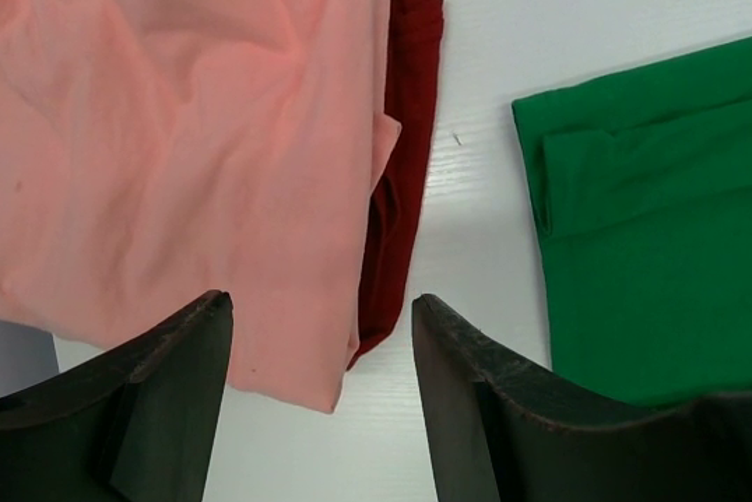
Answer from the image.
Along the line the hand is pointing, how far ahead of the fingertips does the green t-shirt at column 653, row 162 lie, in meters? No need to be exact. Leave out the unit.
=> 0.10
Along the line the hand is pointing, how far ahead of the fingertips does the pink cloth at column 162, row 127 lie, in meters? No need to be exact. Leave out the unit.
=> 0.14
Sighting down the gripper, is the pink cloth within 0.04 m of that line?
=> no
how far left-right is the green t-shirt relative to the hand
Report lengths in meters. No need to be exact. Leave out the unit. Positive means right.
=> 0.15
